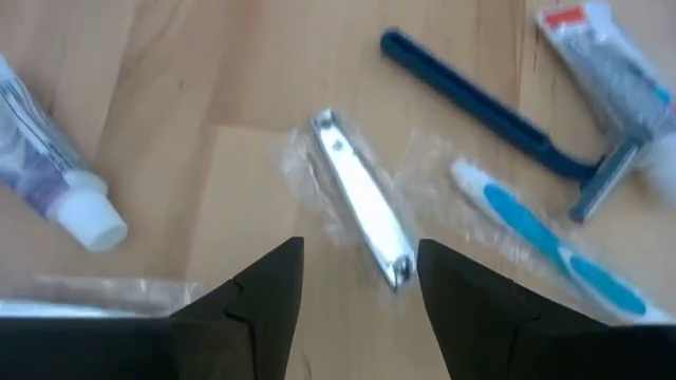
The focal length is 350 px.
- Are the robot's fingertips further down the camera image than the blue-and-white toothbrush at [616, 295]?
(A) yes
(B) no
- B
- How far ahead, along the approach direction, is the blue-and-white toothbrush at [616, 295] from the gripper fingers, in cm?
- 1.1 cm
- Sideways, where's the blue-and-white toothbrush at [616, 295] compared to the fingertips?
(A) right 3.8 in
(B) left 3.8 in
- A
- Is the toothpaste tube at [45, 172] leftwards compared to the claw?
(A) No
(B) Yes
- B
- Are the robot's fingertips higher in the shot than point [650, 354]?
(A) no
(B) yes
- B
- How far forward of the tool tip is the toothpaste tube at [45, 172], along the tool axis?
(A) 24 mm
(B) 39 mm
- A
